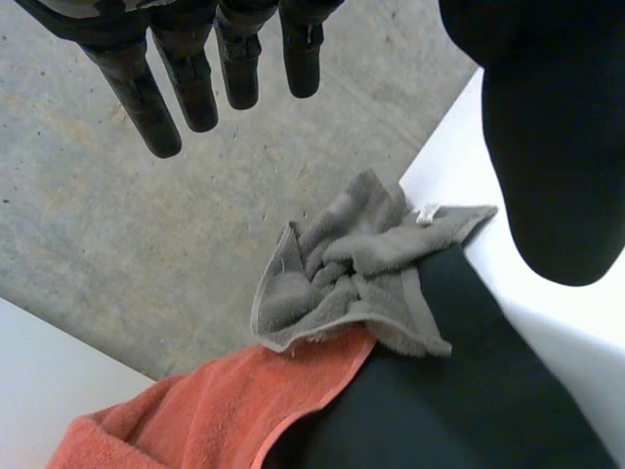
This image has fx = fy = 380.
- true distance the surface at x=549, y=452 to the surface at x=522, y=366: 5.3 cm
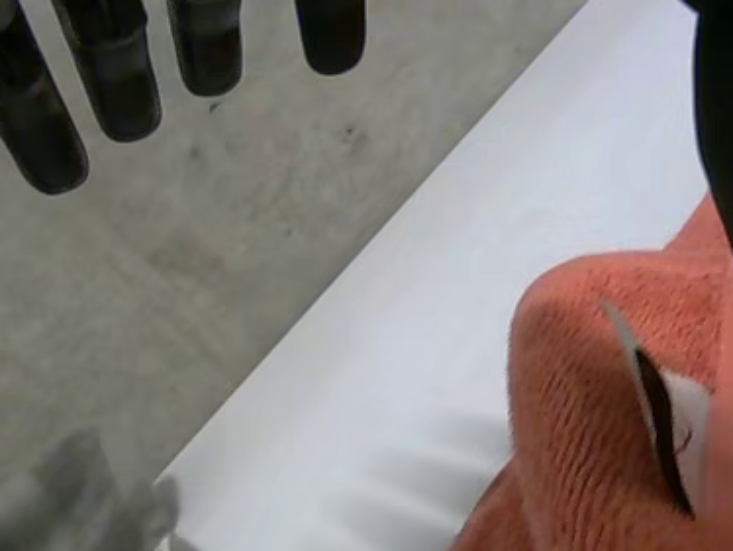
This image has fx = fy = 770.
- true distance the surface at x=683, y=26 to the surface at x=22, y=393: 50.8 cm
